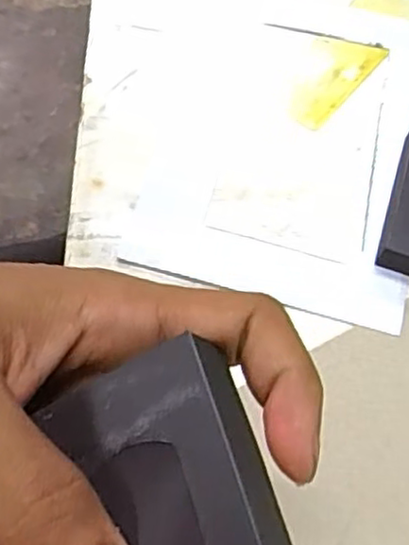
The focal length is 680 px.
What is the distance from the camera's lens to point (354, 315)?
31.9cm

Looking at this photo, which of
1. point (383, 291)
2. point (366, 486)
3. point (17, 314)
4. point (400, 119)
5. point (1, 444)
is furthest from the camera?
point (400, 119)

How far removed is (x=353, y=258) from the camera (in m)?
0.33

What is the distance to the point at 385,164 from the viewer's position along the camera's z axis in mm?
352

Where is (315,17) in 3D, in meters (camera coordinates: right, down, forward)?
(0.066, -0.153, 0.387)

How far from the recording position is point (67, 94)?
1.20 m

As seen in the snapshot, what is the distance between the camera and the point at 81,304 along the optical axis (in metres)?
0.17

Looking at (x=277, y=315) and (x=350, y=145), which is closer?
(x=277, y=315)

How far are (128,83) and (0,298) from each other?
0.775ft

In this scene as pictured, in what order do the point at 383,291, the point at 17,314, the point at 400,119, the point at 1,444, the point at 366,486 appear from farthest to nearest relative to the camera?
the point at 400,119, the point at 383,291, the point at 366,486, the point at 17,314, the point at 1,444

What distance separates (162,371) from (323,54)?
0.28 metres

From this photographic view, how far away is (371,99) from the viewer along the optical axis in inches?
14.43

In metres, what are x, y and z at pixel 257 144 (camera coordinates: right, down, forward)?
(0.029, -0.070, 0.359)

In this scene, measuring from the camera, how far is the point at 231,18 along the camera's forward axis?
0.39 m

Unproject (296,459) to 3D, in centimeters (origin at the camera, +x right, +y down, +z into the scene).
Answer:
(2.0, 4.0, 15.4)

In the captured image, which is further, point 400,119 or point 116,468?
point 400,119

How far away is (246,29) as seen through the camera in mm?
388

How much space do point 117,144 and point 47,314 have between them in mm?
206

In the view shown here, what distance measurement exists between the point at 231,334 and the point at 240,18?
0.28 m

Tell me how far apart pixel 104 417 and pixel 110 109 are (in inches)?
9.57

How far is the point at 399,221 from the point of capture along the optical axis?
31.4 centimetres

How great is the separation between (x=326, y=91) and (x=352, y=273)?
0.363 ft
